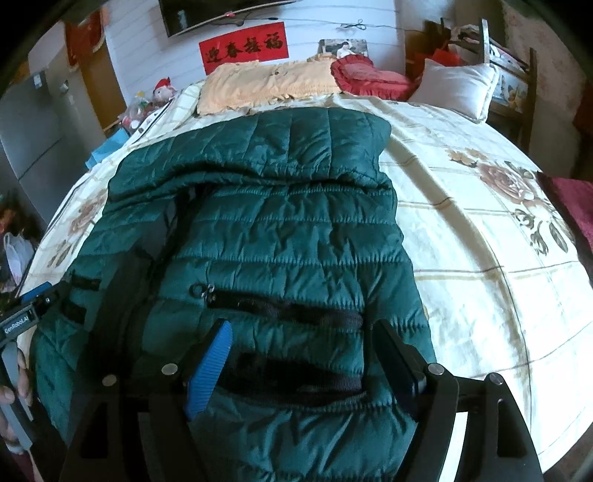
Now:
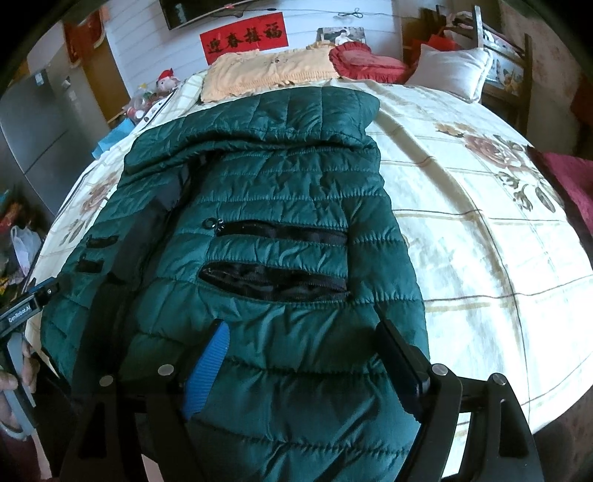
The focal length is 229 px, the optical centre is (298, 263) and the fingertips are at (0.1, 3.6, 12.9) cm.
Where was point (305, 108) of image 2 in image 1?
[311, 136]
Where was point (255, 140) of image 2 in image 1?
[252, 174]
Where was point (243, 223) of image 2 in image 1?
[238, 296]
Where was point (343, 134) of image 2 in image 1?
[356, 172]
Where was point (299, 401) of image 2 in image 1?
out of view
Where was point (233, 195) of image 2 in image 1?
[226, 251]
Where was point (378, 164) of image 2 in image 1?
[394, 210]
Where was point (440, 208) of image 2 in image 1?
[460, 265]
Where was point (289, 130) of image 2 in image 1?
[292, 164]
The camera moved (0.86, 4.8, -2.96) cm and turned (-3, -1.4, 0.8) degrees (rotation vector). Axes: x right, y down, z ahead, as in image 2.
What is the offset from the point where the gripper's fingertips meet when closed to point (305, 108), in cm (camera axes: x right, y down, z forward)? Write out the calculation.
Match in image 1: (311, 136)
Lens distortion: too large to triangulate
Estimated depth: about 24.9 cm
Right of the camera: about 0.9 cm
Down from the camera: about -20.1 cm
Offset = (right, down, depth) - fingertips = (0.9, -20.1, 24.9) - (0.1, 3.6, 12.9) = (0.8, -23.7, 12.0) cm
Between the fingers? no
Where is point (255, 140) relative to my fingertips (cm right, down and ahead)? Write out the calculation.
Match in image 1: (252, 174)
Lens distortion: too large to triangulate
Estimated depth: about 25.5 cm
Right of the camera: about -5.5 cm
Down from the camera: about -15.5 cm
Offset = (right, down, depth) - fingertips = (-5.5, -15.5, 25.5) - (0.1, 3.6, 12.9) = (-5.6, -19.1, 12.6) cm
Between the fingers? no
